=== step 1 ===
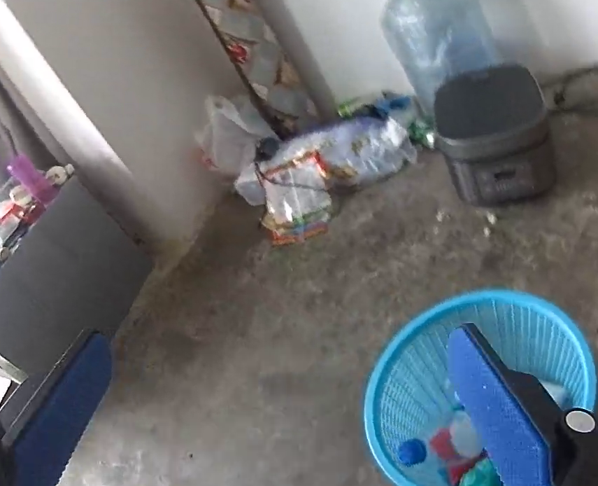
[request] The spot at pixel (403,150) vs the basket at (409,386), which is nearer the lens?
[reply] basket at (409,386)
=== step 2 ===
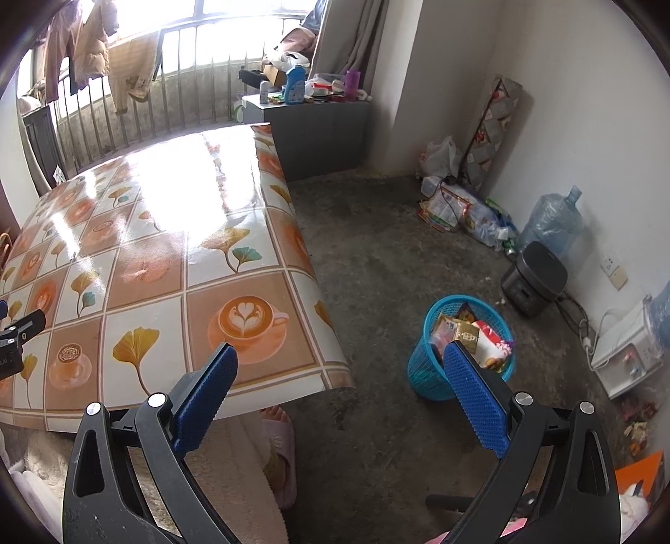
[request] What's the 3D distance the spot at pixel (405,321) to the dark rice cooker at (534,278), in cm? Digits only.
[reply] 50.8
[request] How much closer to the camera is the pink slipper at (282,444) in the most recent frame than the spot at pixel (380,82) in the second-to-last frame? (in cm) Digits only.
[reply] 86.8
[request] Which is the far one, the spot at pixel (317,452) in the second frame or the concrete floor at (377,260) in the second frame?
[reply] concrete floor at (377,260) in the second frame
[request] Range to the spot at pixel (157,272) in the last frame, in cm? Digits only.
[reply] 20.3
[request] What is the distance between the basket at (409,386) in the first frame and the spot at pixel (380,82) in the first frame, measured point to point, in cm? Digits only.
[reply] 107.0
